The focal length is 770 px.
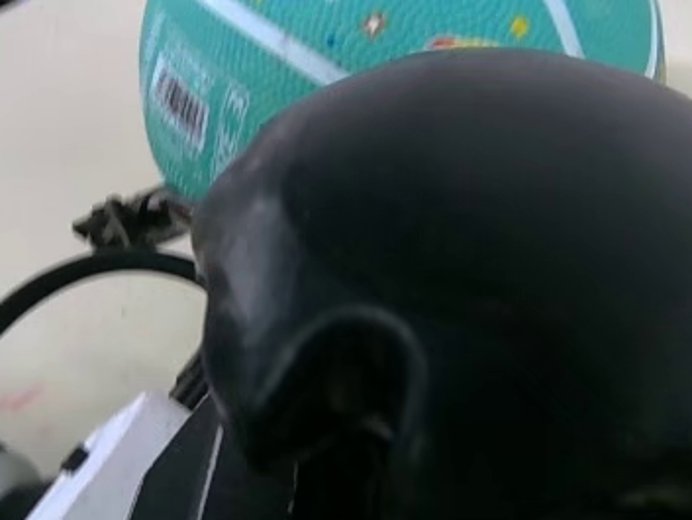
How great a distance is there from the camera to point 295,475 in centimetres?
6.6

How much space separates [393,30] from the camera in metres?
0.181

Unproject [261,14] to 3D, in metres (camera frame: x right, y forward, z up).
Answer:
(-0.021, 0.190, 0.060)

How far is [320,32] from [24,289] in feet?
0.300

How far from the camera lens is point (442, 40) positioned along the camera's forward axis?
180 millimetres

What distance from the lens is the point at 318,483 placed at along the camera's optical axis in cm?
6.9

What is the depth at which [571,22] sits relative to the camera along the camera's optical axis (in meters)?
0.191

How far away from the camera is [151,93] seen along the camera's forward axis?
0.221 m

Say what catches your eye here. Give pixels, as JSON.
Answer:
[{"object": "black T-handle", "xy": [512, 307]}]

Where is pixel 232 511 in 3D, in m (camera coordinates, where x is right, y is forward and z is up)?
(-0.009, 0.063, -0.021)

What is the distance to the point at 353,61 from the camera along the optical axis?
0.597 ft

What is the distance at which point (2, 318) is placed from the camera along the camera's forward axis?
176 millimetres
